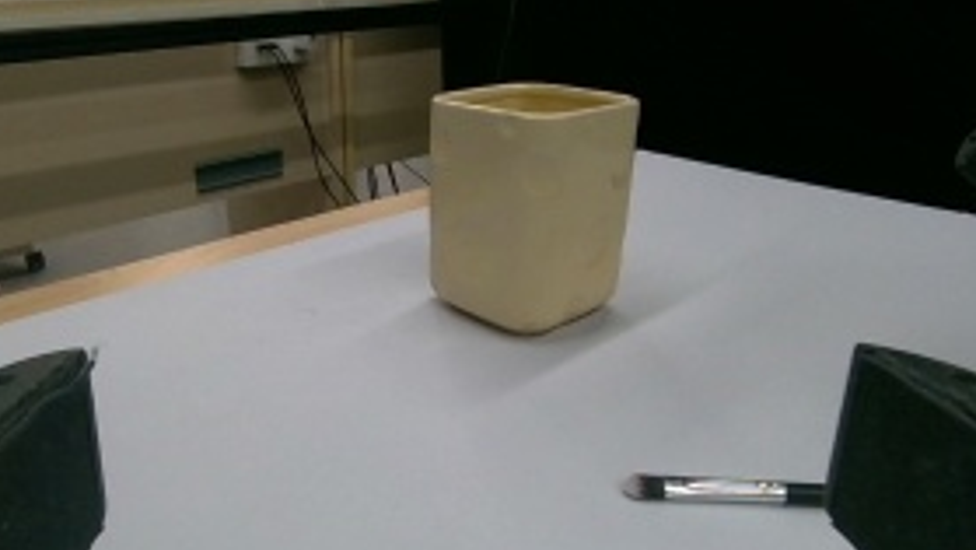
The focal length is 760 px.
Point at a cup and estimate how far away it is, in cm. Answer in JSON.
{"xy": [533, 141], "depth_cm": 33.1}
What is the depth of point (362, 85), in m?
1.773
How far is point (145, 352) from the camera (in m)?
0.375
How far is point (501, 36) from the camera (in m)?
1.475
